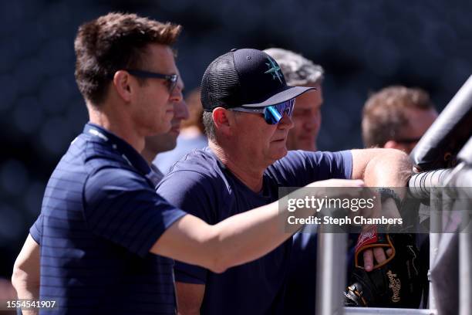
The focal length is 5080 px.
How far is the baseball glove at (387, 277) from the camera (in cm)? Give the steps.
Opposite edges: (347, 274), (424, 274)
Physical span: about 14.8 cm
Apparent span = 424 - 347 = 77 px
Distance = focal length * physical span / apparent span = 5080 * 14.8 / 77 = 976.4 cm
